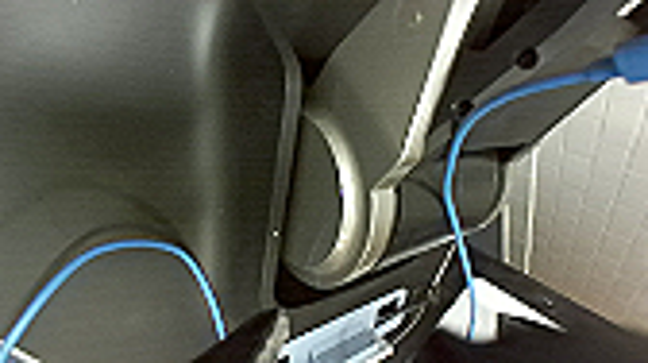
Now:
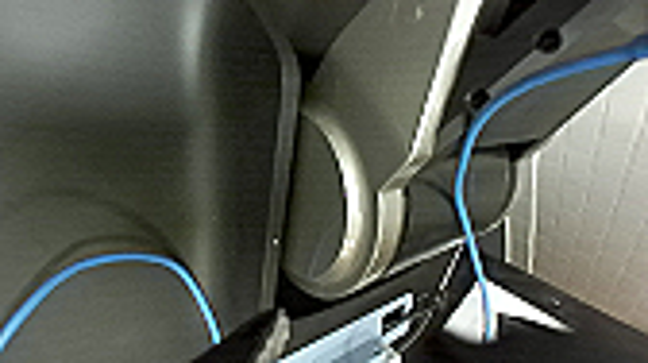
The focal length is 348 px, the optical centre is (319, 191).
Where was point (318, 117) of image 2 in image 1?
[318, 119]
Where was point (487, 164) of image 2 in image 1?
[476, 166]
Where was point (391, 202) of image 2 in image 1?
[383, 200]
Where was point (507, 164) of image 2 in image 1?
[495, 166]
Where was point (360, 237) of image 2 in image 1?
[354, 231]
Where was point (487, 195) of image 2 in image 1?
[476, 195]
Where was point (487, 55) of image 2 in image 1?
[474, 68]
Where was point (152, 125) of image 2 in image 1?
[163, 122]
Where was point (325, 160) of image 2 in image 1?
[323, 158]
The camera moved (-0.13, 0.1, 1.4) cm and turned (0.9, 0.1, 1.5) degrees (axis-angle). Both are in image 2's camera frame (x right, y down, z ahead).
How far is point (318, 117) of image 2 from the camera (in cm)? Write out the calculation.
Match in image 1: (318, 119)
Lens distortion: small
With the camera's turn undone = (318, 119) rotated by (-0.9, -0.1, -1.5) degrees = (316, 125)
Shift in y = 125 - 117 = 8 px, too small to triangulate
Estimated depth ~ 18.7 cm
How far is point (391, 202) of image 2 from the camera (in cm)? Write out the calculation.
Match in image 1: (383, 200)
Lens distortion: small
With the camera's turn undone = (383, 200) rotated by (-0.9, -0.1, -1.5) degrees = (383, 204)
Shift in x = 383 - 391 = -8 px, too small to triangulate
Estimated depth ~ 17.2 cm
